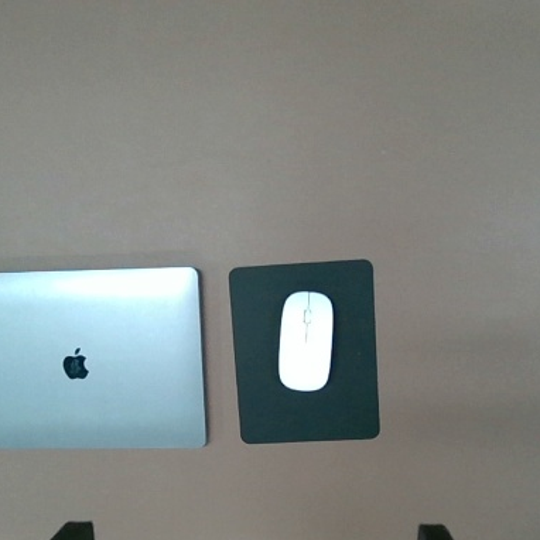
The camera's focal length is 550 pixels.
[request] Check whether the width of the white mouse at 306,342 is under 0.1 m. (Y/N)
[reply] Y
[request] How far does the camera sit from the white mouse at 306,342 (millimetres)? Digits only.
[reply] 620
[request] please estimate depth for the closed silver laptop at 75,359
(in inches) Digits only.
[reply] 25.4
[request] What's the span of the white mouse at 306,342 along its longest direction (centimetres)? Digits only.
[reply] 11.3
